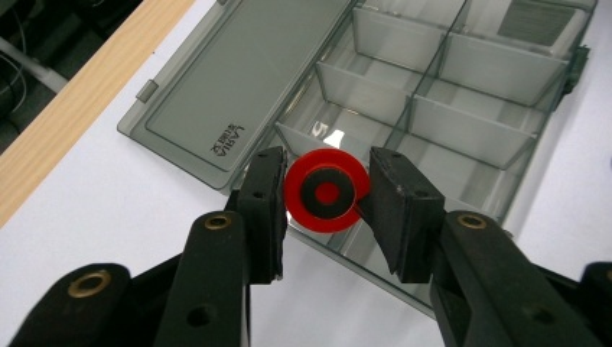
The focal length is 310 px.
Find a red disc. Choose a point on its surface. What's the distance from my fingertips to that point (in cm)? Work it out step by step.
Where the fingertips would meet: pixel (333, 179), depth ≈ 11.2 cm
Red disc: pixel (328, 158), depth ≈ 9.8 cm
Forward = object depth - fingertip depth = 9.8 - 11.2 = -1.4 cm
Right of the fingertips ≈ -0.3 cm
Down from the fingertips ≈ -0.7 cm
Distance = sqrt(forward^2 + right^2 + down^2) = sqrt((-1.4)^2 + (-0.3)^2 + (-0.7)^2) = 1.6 cm
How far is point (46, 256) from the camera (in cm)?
23.5
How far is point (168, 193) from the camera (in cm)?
23.4
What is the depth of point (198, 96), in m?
0.259
